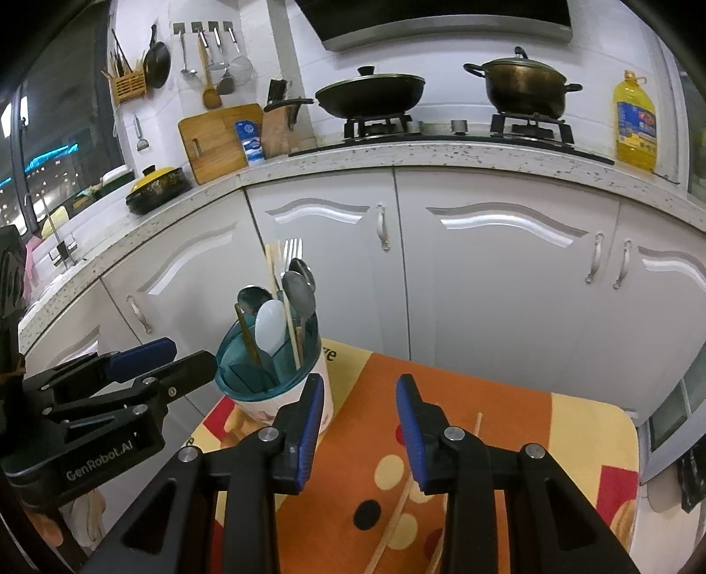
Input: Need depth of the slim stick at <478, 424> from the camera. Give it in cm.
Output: 27.0 cm
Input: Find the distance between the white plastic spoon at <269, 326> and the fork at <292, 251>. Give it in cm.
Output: 8.1 cm
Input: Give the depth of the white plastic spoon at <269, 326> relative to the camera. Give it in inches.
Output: 10.7 in
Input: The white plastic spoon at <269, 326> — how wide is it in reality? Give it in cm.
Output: 3.5 cm
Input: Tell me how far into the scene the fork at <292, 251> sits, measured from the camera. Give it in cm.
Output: 27.1 cm
